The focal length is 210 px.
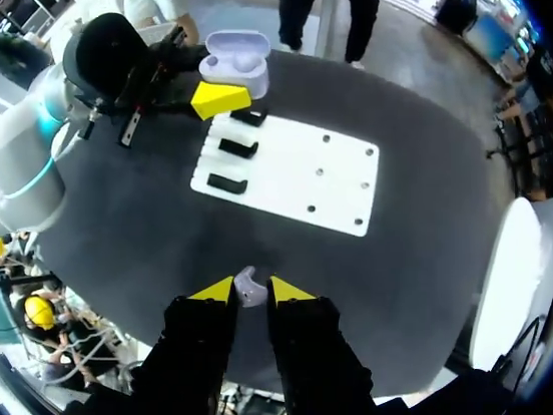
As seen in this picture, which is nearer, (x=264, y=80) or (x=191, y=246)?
(x=264, y=80)

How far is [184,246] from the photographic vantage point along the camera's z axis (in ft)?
1.053

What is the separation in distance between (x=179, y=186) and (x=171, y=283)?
0.547 feet

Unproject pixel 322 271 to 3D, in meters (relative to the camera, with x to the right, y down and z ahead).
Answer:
(0.071, 0.099, 0.315)

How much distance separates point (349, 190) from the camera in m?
0.322

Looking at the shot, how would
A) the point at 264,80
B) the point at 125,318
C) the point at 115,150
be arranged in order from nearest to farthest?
the point at 264,80, the point at 125,318, the point at 115,150

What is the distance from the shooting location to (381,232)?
318 millimetres

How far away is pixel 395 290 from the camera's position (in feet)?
1.002

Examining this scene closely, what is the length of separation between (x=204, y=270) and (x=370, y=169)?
31.4 cm

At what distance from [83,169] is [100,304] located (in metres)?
0.313

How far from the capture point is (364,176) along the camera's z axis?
32.3cm

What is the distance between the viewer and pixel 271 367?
296 millimetres

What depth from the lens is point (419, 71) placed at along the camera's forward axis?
1.112 m

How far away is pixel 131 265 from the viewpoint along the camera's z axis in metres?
0.317

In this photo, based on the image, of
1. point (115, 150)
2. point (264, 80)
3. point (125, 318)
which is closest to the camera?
point (264, 80)

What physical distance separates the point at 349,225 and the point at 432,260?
7.56 inches

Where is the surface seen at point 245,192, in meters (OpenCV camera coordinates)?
(-0.047, -0.023, 0.327)

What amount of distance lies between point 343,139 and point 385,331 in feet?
1.135

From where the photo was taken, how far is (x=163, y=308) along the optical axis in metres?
0.309

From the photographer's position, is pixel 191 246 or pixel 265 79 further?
pixel 191 246

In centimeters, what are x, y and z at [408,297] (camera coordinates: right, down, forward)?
(23.8, 16.0, 30.2)

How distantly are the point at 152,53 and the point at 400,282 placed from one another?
45.7 cm

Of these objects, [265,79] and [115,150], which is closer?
[265,79]
